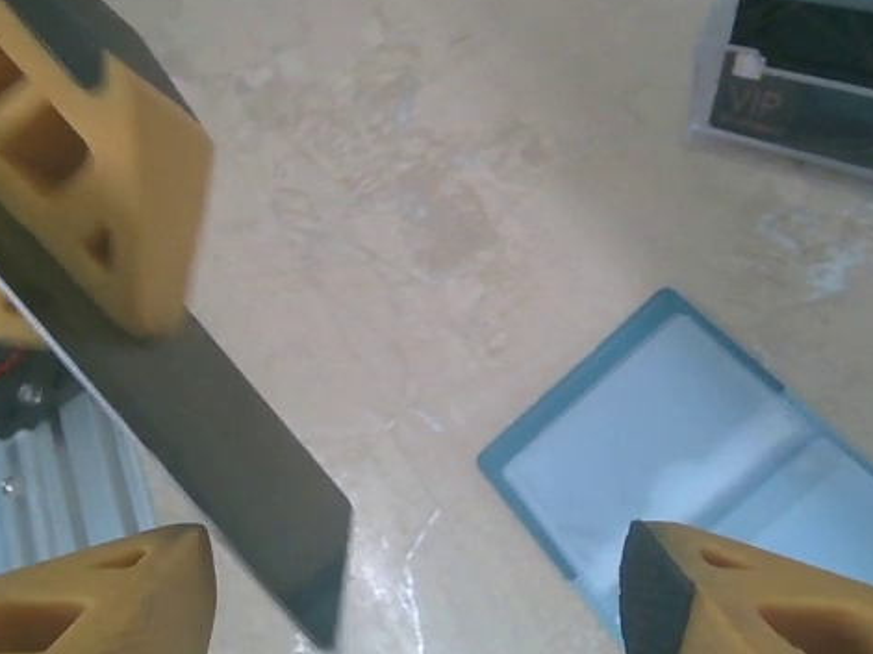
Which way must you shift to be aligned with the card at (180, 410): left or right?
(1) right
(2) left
(2) left
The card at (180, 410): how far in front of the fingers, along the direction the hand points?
0.015 m
